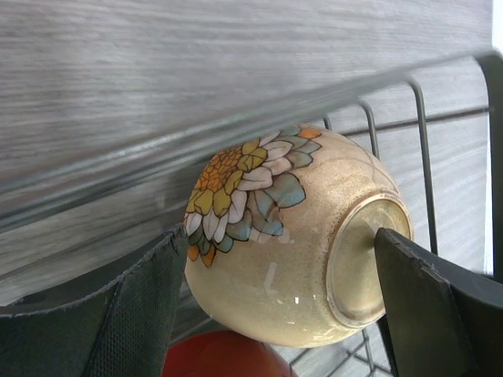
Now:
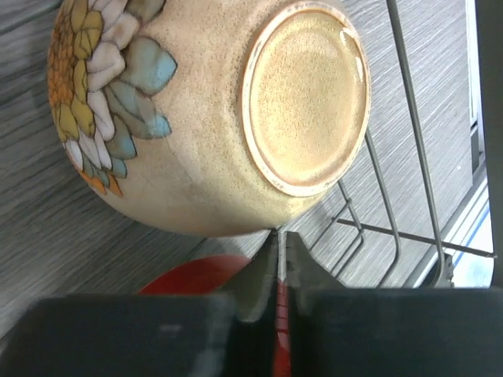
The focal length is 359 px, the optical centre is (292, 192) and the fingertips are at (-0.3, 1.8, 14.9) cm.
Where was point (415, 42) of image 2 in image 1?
[442, 222]
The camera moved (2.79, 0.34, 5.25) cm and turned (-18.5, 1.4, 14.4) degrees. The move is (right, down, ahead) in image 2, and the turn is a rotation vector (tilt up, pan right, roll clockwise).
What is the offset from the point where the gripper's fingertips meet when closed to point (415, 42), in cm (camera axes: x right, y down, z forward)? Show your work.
In image 1: (442, 222)
Lens distortion: small
Without the rotation = (442, 222) rotated by (18.5, -1.4, -14.4) degrees = (426, 67)
Disparity in y = 67 - 42 = 25 px
Pixels from centre = 67 - 192 = -125 px
Depth = (focal length × move down - pixels from centre × move ahead) / disparity = (359 × 0.34 - (-125) × 5.25) / 25 = (122.06 - (-656.25)) / 25 = 778.31 / 25 = 31.1 cm
Right of the camera = (x - centre x) × depth / focal length = (415 - 292) × 31.1 / 359 = 10.7 cm
Down from the camera = (y - centre y) × depth / focal length = (42 - 192) × 31.1 / 359 = -13.0 cm
From the fingertips = (right, down, depth) - fingertips = (10.7, -13.0, 31.1) - (-0.3, 1.8, 14.9) = (11.0, -14.8, 16.2) cm
Would the fingertips close on that exact spot? no
